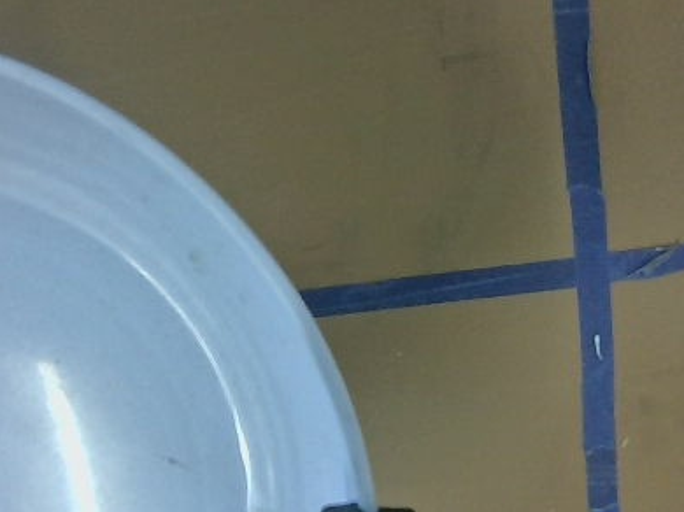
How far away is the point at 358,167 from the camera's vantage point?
243 mm

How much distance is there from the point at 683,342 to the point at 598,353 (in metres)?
0.03

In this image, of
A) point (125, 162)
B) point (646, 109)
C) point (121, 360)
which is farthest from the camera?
point (646, 109)

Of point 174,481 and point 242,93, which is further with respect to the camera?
point 242,93

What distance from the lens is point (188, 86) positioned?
0.787 feet

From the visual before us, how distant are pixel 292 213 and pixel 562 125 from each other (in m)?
0.08

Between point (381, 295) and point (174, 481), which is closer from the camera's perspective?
point (174, 481)

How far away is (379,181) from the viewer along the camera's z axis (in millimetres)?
244

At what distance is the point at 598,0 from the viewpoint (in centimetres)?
22.8

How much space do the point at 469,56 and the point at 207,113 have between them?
78mm

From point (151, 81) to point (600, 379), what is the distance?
6.46 inches

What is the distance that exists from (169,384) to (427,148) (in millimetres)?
104

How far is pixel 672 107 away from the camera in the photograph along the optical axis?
0.765ft

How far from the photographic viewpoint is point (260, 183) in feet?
0.81

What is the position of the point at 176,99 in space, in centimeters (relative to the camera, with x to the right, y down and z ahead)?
(-4.9, -4.7, 24.1)

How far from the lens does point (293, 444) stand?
179 millimetres

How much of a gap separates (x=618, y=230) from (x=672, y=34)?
56mm

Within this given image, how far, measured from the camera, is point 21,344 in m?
0.19

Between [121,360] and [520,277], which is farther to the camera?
[520,277]

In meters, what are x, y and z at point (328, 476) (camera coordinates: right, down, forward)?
(-0.003, 0.047, 0.173)

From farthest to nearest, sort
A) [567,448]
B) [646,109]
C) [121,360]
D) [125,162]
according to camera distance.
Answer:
[567,448], [646,109], [121,360], [125,162]

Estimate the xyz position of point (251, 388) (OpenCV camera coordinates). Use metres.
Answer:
(-0.020, 0.030, 0.182)

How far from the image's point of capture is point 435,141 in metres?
0.24
